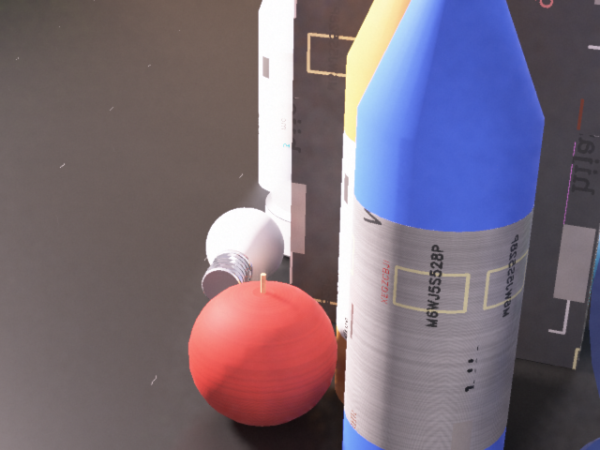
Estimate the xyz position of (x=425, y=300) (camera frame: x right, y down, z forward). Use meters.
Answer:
(0.051, 0.031, 0.412)

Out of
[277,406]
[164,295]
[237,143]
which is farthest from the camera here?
[237,143]

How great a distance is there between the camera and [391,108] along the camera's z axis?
393 millimetres

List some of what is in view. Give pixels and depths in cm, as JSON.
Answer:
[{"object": "bulb", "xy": [241, 249], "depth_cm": 63.1}]

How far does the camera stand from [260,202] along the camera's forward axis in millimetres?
793

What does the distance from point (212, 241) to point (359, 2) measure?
18.9 centimetres

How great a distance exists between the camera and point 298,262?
61.8 cm

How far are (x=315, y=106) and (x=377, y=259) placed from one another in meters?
0.177

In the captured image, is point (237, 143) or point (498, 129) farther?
point (237, 143)

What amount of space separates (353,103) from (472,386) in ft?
0.469

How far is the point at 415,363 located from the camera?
16.74 inches

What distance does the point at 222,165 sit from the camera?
0.860 m

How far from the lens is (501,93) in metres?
0.385

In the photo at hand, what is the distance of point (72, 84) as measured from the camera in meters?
1.057

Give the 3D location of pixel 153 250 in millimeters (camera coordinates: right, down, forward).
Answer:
(-103, 18, 713)

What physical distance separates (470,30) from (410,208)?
7.2 centimetres

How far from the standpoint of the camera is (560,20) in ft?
1.670

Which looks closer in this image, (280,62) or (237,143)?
(280,62)
